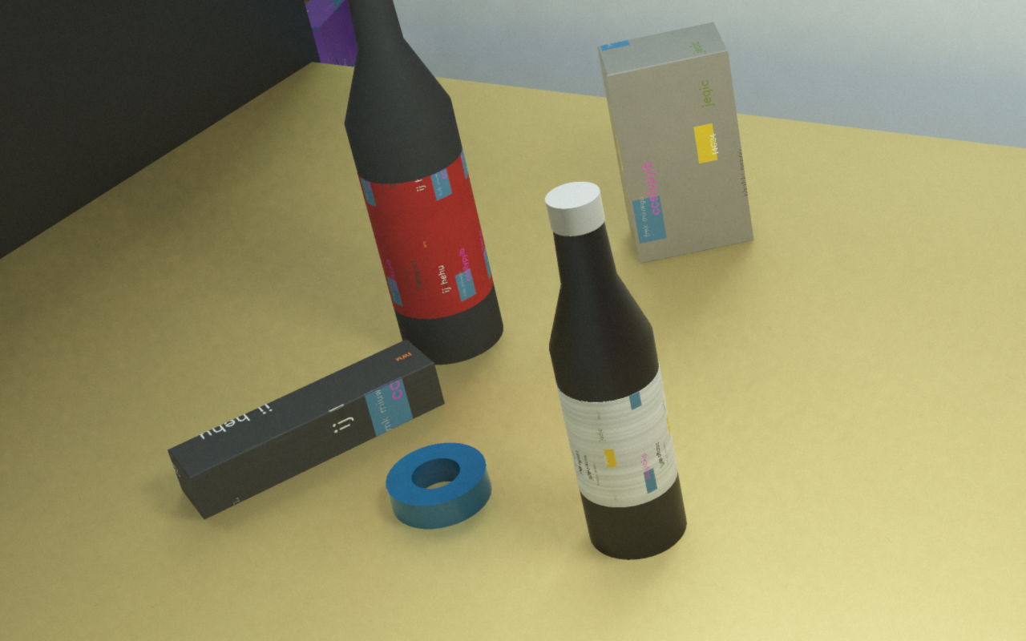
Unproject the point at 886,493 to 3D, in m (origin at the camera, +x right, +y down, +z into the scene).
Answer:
(0.223, 0.104, 1.011)

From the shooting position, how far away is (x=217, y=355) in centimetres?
130.7

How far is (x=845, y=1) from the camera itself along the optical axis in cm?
149.1

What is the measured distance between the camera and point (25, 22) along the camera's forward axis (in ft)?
4.949

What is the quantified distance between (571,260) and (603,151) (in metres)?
0.577

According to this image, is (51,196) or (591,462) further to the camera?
(51,196)

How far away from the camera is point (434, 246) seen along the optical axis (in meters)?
1.181

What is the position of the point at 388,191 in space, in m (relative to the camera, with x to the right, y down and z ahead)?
(-0.086, -0.089, 1.161)

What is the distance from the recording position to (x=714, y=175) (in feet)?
4.158

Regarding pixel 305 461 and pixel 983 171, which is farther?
pixel 983 171

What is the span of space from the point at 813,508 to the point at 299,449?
1.145ft

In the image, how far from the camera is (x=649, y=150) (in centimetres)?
125.3

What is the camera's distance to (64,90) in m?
1.555

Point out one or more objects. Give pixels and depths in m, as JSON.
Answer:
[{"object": "bottle", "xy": [610, 389], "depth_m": 0.941}]

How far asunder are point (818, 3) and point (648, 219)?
0.351 meters

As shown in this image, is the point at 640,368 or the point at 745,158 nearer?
the point at 640,368

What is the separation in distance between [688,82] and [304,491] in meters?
0.404

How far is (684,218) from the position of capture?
128.4 cm
